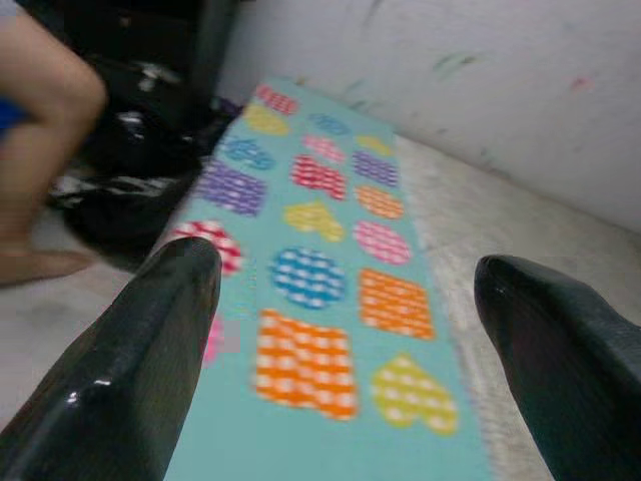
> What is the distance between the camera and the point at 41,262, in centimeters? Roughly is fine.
88
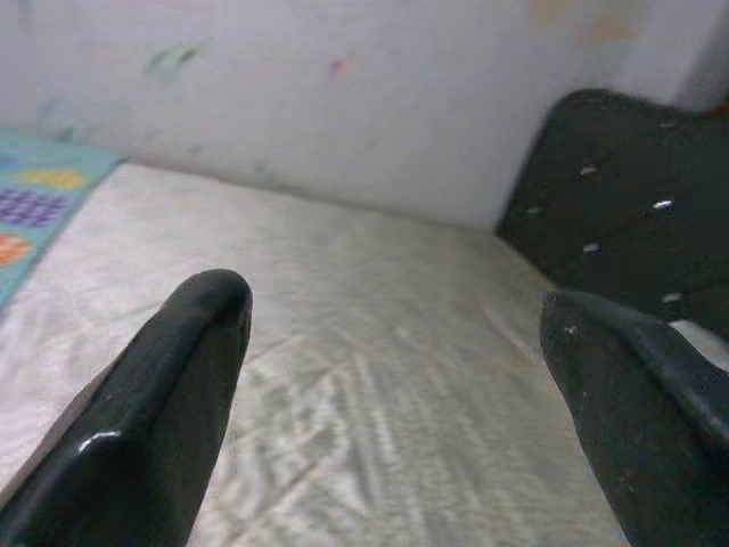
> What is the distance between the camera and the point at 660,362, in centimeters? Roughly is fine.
7
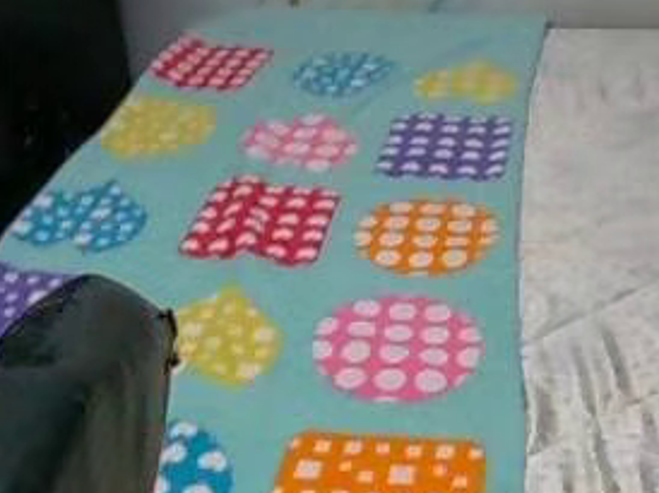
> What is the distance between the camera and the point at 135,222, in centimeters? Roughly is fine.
91
